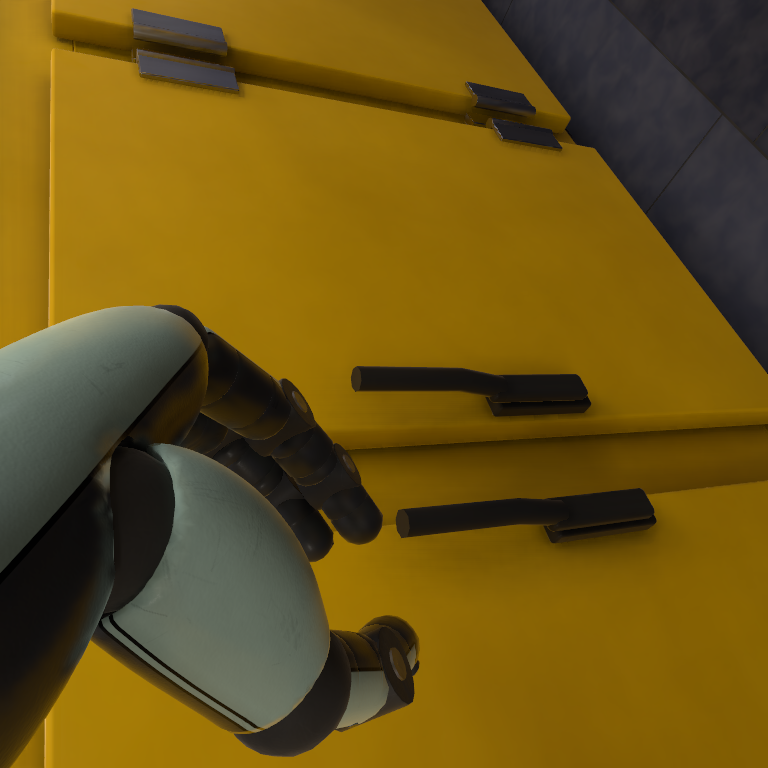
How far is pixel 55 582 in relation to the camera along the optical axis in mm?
67

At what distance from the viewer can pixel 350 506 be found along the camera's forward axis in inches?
7.32

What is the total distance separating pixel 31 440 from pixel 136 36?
0.731m

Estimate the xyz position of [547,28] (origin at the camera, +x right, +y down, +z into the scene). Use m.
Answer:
(0.303, -0.659, 1.217)

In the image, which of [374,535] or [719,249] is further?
[719,249]

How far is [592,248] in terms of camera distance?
71.3 centimetres

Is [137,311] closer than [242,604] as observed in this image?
No

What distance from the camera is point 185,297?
468mm

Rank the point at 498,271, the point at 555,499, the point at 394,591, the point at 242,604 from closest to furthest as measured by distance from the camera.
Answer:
1. the point at 242,604
2. the point at 394,591
3. the point at 555,499
4. the point at 498,271

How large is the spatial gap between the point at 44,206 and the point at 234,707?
1.717 ft

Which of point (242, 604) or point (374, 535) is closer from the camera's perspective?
point (242, 604)

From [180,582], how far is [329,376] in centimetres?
38.4

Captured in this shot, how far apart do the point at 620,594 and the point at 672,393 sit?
23.3 centimetres

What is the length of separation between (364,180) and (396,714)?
0.481m

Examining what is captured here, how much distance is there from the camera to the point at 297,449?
176 mm

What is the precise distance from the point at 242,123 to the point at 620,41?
733 mm

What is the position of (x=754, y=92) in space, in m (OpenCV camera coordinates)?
(0.481, -0.379, 0.852)

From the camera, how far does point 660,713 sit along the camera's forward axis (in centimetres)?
38.8

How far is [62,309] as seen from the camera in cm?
42.5

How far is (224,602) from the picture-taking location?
0.088 meters

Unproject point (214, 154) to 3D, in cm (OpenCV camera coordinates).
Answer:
(-15.2, -20.5, 58.7)

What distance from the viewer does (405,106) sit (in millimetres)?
843

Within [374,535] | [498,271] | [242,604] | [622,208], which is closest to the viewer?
[242,604]
